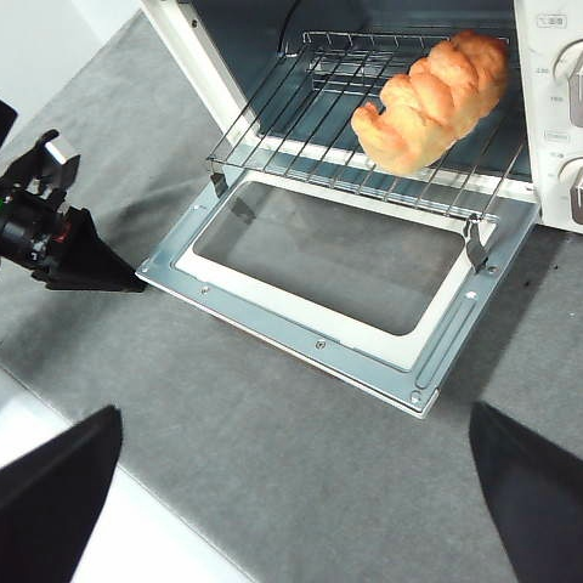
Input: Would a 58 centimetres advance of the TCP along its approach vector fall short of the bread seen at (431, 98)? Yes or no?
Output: No.
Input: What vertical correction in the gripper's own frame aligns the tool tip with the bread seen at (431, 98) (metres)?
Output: You'd move 0.059 metres up.
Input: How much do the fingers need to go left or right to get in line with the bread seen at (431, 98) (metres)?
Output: About 0.084 metres to the right, I think.
